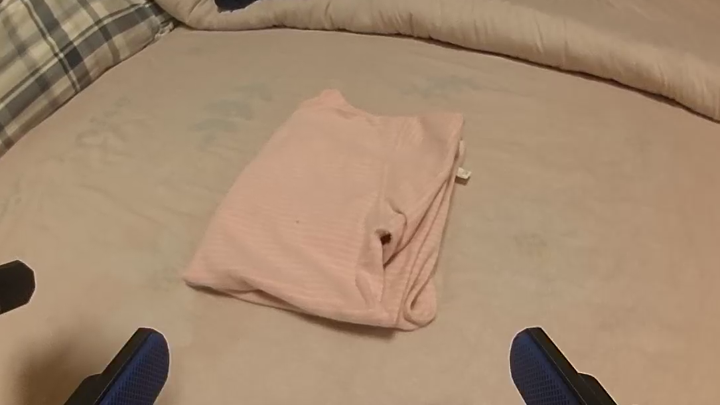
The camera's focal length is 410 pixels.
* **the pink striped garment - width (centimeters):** 16.9
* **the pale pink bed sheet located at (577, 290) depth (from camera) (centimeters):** 25.4
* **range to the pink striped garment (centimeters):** 29.1
